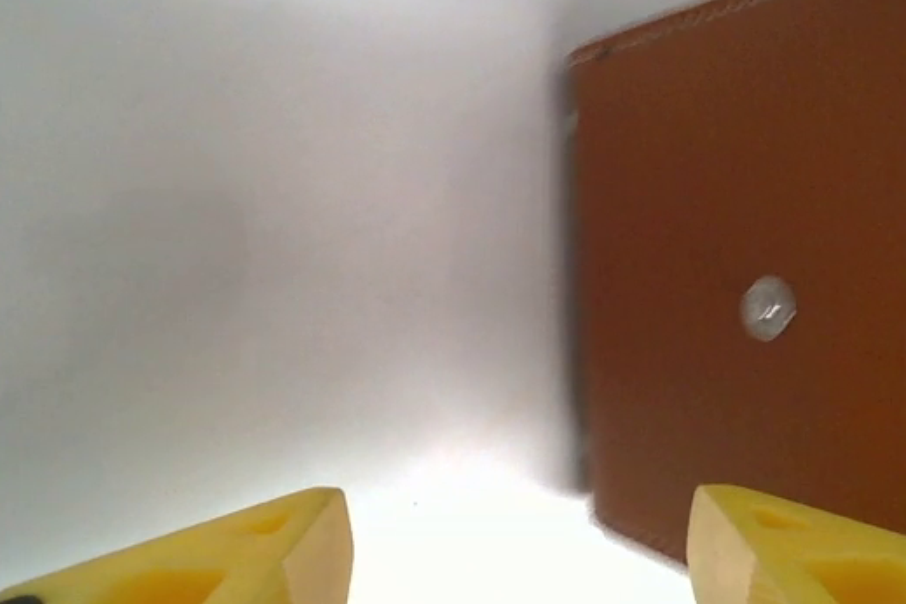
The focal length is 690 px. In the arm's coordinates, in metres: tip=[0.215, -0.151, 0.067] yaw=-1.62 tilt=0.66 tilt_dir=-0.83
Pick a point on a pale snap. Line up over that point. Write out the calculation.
Pale snap: pixel (768, 309)
Spot straight below the gripper: (391, 434)
Offset right in the picture: about 0.046 m
Offset up in the picture: about 0.026 m
Picture right, in the arm's axes = (cos(yaw), sin(yaw)) = (cos(-1.62), sin(-1.62)) = (-0.049, -0.999)
Picture up, in the arm's axes = (-sin(yaw), cos(yaw)) = (0.999, -0.049)
Move = offset right * picture right + offset up * picture up = 0.046 * (-0.049, -0.999) + 0.026 * (0.999, -0.049) = (0.024, -0.047) m
Target = tip + move = (0.215, -0.151) + (0.024, -0.047) = (0.239, -0.198) m
Length of the move = sqrt(0.024^2 + (-0.047)^2) = 0.053 m
Lined up to begin with (within 0.02 m)? 0.053 >= 0.02, so no
